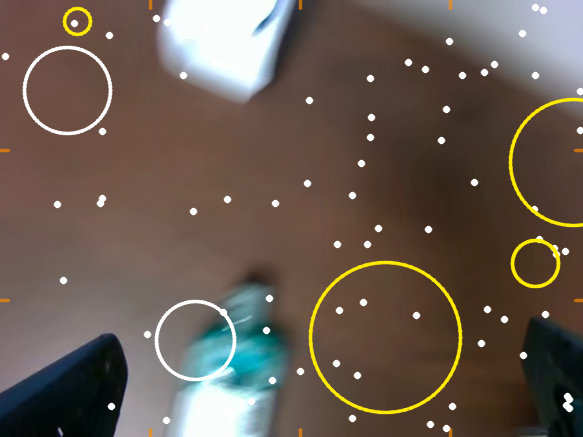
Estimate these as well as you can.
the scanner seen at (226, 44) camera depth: 32 cm
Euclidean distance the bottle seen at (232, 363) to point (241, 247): 10 cm
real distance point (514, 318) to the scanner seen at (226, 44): 37 cm
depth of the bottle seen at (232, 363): 31 cm
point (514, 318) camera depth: 38 cm
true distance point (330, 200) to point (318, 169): 3 cm
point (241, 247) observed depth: 36 cm
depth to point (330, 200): 37 cm
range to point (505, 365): 37 cm
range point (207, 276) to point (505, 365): 30 cm
